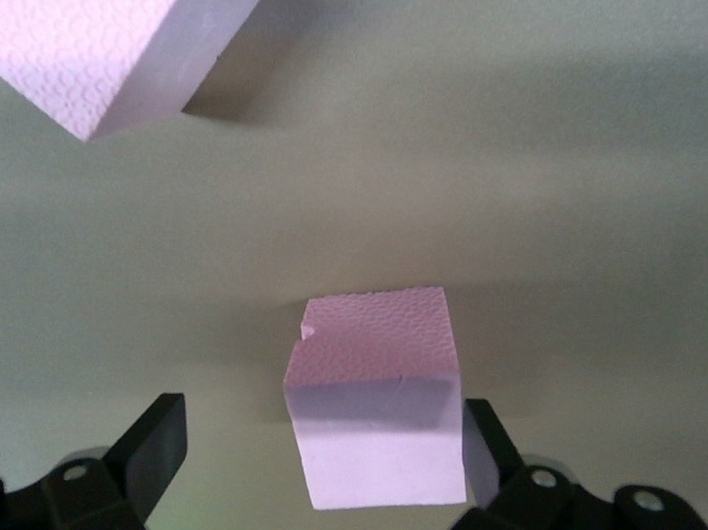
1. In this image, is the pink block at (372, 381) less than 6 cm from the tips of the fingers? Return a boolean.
true
